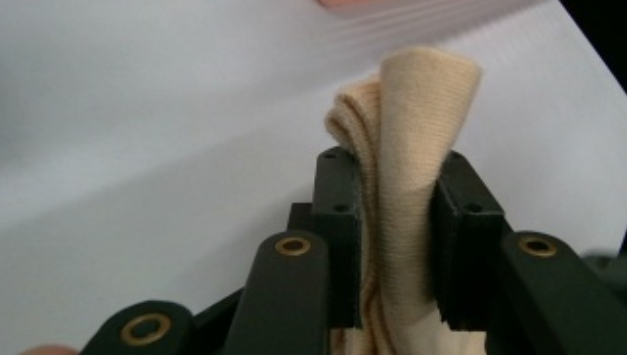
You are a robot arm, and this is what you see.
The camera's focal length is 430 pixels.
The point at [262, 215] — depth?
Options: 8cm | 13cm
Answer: 13cm
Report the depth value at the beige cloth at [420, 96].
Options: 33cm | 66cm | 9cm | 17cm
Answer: 9cm
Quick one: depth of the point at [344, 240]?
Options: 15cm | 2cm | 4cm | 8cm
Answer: 8cm
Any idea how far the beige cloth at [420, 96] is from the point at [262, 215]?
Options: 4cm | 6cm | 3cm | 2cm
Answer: 6cm
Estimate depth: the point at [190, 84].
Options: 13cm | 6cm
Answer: 13cm
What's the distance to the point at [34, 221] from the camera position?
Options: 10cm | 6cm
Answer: 10cm
